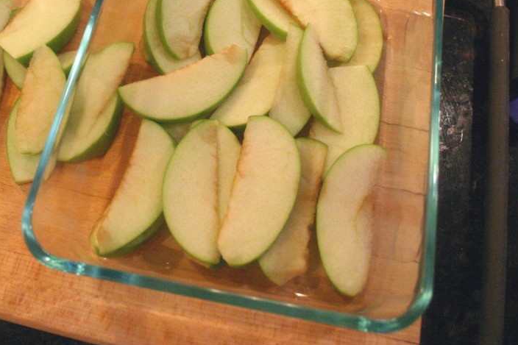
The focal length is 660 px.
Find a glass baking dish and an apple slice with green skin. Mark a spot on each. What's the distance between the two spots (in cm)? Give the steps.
Glass baking dish: pixel (399, 75), depth: about 37.1 cm
Apple slice with green skin: pixel (260, 192), depth: about 31.4 cm
Offset across the image: about 10.1 cm
Depth offset = 37.1 - 31.4 = 5.7 cm
Straight-line distance = sqrt(offset across the image^2 + depth offset^2) = sqrt(10.1^2 + 5.7^2) = 11.6 cm
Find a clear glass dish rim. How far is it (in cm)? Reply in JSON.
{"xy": [235, 297], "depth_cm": 29.0}
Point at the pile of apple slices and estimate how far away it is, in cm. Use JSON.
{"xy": [252, 124], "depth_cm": 33.0}
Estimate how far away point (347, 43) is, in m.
0.36
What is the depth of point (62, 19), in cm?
39.4
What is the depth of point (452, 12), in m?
0.43
